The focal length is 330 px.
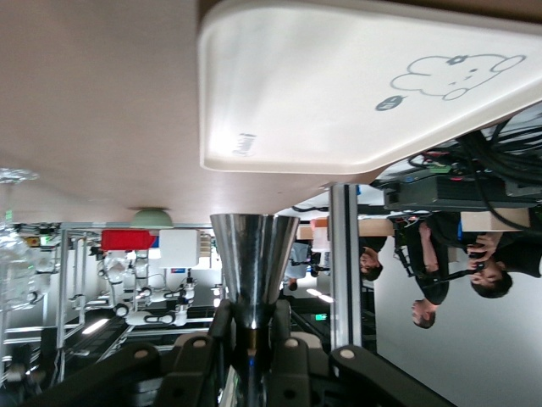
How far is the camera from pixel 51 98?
235mm

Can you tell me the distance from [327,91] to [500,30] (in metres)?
0.101

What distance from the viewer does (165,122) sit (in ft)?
0.937

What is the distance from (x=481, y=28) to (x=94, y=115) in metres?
0.271

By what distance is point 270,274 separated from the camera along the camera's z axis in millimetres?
140

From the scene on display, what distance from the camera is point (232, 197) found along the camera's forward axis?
0.774 m

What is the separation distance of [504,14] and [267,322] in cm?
18.0

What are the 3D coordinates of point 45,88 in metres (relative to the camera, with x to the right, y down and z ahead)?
(-0.154, -0.080, 0.220)

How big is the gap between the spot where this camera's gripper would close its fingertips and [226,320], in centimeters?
3.0

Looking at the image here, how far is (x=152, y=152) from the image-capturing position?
38.1 centimetres

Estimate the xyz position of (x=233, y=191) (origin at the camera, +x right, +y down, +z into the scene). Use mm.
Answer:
(-82, -33, 673)

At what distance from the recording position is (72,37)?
0.167 meters

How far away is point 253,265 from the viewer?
13.8 centimetres

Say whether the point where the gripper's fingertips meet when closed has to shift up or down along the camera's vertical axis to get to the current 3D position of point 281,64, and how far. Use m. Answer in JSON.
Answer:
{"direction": "up", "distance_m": 0.145}

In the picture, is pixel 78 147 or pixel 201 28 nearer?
pixel 201 28

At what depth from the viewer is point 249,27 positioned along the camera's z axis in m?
0.151

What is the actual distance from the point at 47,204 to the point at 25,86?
0.770 m

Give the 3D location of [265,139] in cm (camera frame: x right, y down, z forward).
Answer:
(-0.8, -6.9, 33.3)

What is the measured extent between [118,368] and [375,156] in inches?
14.47

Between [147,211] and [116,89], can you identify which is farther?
[147,211]

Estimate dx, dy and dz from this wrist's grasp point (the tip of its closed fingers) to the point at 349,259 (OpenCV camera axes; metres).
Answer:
(0.136, 0.024, 0.382)

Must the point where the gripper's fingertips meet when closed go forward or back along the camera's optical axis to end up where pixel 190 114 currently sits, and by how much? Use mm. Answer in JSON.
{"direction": "forward", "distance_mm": 105}

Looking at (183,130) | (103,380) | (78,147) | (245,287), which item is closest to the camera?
(103,380)

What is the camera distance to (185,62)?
191mm

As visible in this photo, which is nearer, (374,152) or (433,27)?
(433,27)

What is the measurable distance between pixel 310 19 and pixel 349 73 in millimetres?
61

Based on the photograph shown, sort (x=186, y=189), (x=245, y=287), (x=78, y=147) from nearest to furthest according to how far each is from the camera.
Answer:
(x=245, y=287), (x=78, y=147), (x=186, y=189)
